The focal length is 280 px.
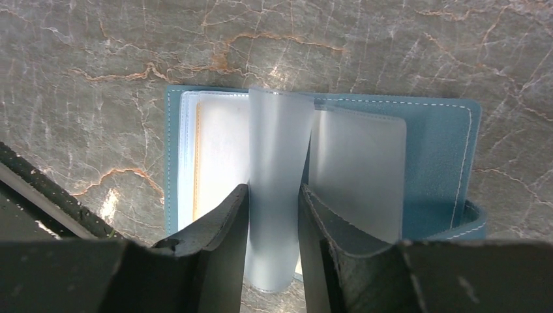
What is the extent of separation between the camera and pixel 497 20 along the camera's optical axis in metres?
0.124

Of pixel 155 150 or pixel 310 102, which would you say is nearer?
pixel 310 102

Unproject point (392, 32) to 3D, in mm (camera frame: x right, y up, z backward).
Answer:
(56, 60, -135)

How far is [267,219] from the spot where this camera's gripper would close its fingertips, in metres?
0.018

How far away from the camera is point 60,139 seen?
19.6 centimetres

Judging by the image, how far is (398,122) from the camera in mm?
132

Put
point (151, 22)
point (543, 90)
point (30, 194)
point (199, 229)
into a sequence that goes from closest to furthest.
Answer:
1. point (199, 229)
2. point (543, 90)
3. point (151, 22)
4. point (30, 194)

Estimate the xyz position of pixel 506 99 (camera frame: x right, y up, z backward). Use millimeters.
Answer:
(105, 26, -127)

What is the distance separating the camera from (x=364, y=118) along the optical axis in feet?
0.437

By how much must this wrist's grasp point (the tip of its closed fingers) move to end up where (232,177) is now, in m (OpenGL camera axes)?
(-0.023, 0.006, -0.009)

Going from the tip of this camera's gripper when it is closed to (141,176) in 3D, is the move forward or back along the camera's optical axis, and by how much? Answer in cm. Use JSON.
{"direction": "forward", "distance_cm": 3.3}

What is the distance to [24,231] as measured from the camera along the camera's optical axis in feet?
0.702

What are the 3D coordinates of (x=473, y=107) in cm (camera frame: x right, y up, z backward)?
(9.2, 2.3, -12.9)

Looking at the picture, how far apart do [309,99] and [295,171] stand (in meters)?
0.035

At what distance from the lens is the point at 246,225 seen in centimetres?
12.5

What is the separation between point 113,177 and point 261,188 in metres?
0.116

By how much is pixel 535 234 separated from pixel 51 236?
0.986 feet

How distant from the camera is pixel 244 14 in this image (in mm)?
151

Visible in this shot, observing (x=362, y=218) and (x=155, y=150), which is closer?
(x=362, y=218)

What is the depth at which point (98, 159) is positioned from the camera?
19.0 centimetres

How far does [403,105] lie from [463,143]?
0.032 metres

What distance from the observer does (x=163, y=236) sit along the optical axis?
185 mm

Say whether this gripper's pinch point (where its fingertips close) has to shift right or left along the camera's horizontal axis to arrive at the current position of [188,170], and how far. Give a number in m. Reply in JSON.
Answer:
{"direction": "left", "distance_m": 0.051}

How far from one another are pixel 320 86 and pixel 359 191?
5.7 cm

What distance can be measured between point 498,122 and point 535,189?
0.035m

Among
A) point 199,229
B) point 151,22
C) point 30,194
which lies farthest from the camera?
point 30,194

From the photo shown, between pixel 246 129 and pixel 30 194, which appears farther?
pixel 30 194
